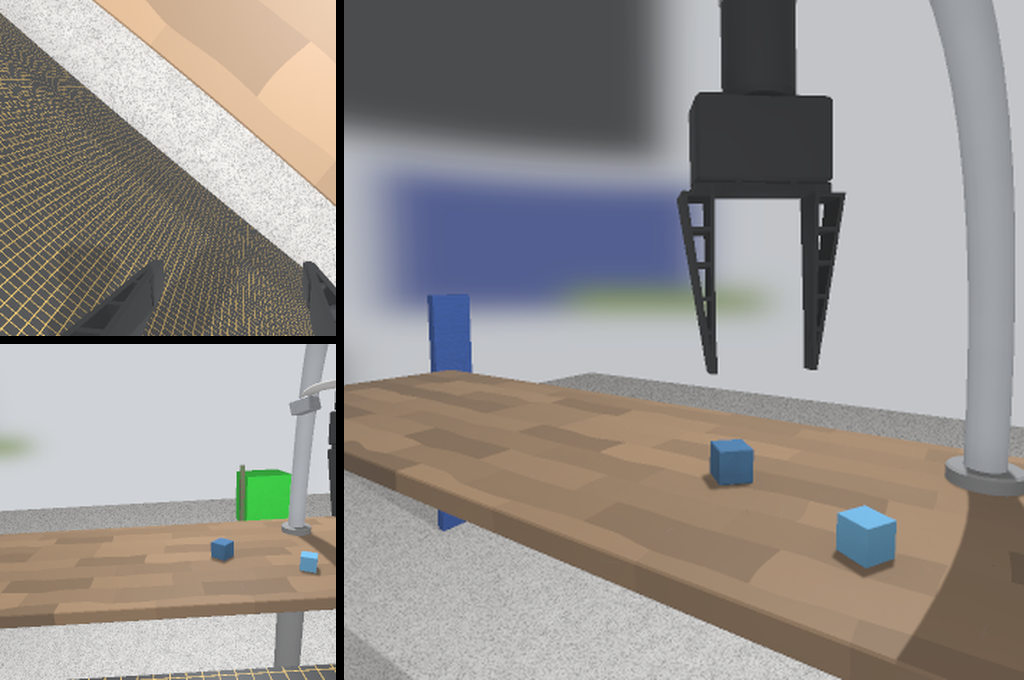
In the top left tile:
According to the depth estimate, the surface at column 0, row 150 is 64.5 centimetres from the camera.
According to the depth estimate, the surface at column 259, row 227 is 129.8 centimetres from the camera.
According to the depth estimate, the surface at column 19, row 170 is 63.8 centimetres from the camera.
